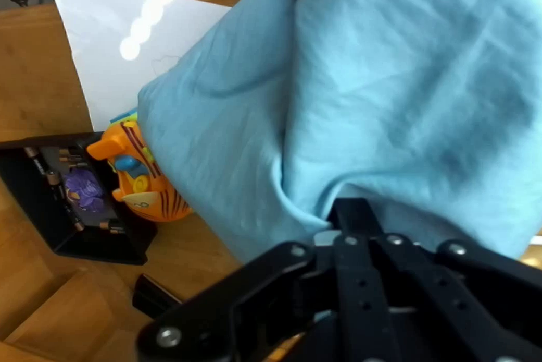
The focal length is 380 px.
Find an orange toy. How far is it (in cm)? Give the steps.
Location: (156, 200)
Opposite edges: (108, 126), (163, 221)
Span in pixels = sqrt((163 - 108)**2 + (221 - 126)**2) = 110 px
Actual span ~ 10.9 cm
Depth = focal length * actual span / span in pixels = 380 * 10.9 / 110 = 37.7 cm
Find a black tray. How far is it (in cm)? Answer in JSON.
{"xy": [27, 194], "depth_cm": 49.1}
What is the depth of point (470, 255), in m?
0.117
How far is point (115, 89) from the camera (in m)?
0.391
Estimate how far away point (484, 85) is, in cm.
13.9
